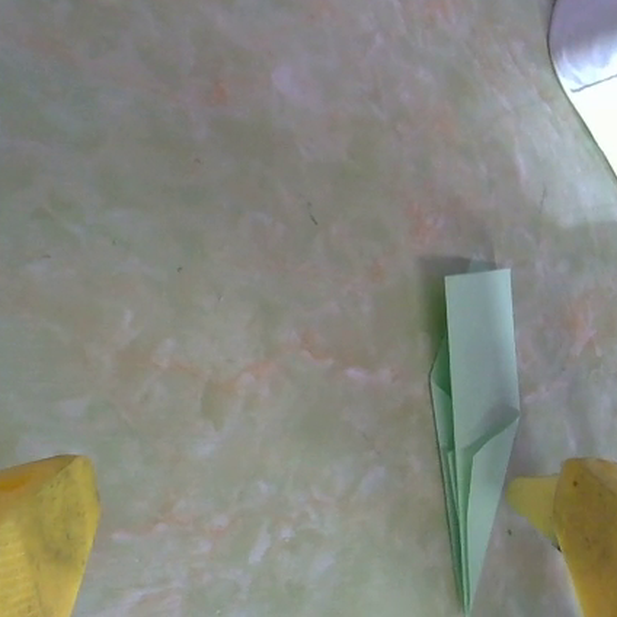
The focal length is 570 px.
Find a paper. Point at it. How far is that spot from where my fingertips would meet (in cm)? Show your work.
Where the fingertips would meet: at (325, 450), depth ≈ 9.5 cm
Paper: at (475, 381), depth ≈ 34.7 cm
Forward = object depth - fingertip depth = 34.7 - 9.5 = 25.2 cm
Right of the fingertips ≈ 9.4 cm
Down from the fingertips ≈ 3.7 cm
Total distance = sqrt(forward^2 + right^2 + down^2) = sqrt(25.2^2 + 9.4^2 + 3.7^2) = 27.1 cm
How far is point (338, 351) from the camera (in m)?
0.28
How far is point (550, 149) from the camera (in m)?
0.47
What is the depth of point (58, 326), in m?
0.20
